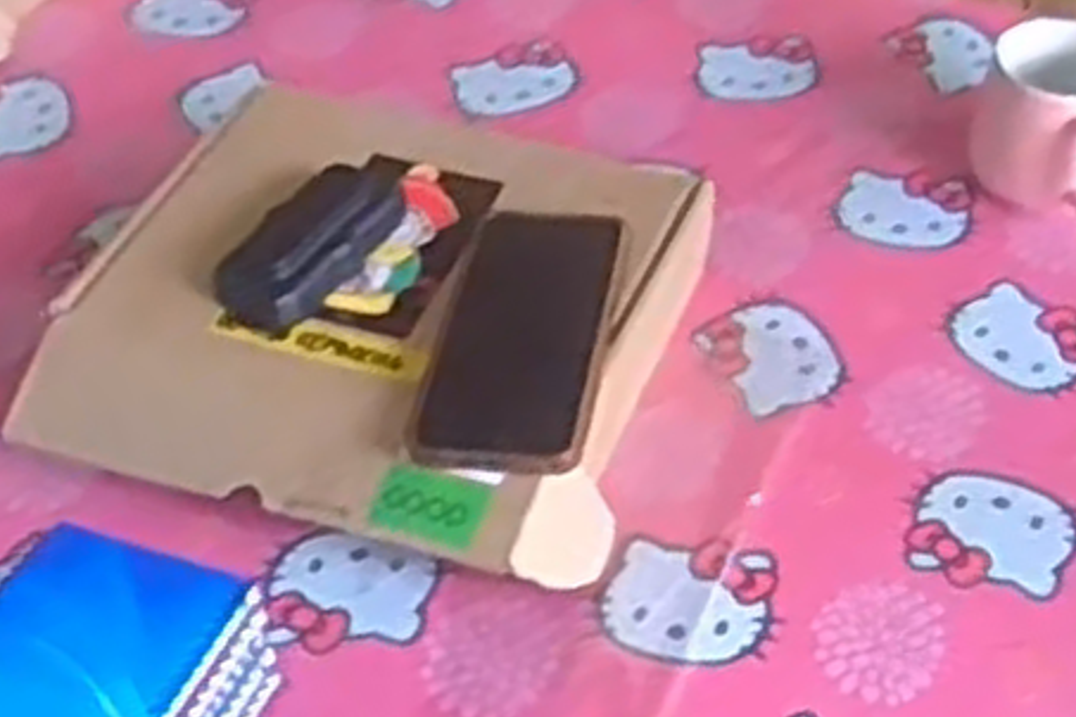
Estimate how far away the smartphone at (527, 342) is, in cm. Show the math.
Opposite edges: (544, 214), (488, 473)
Actual size across the line of sight ≈ 12.6 cm
Size in pixels = √((544 - 488)² + (473 - 214)²) = 265 px
Focal length ≈ 1660 px
Depth = focal length · actual size / size in pixels = 1660 · 12.6 / 265 = 78.9 cm
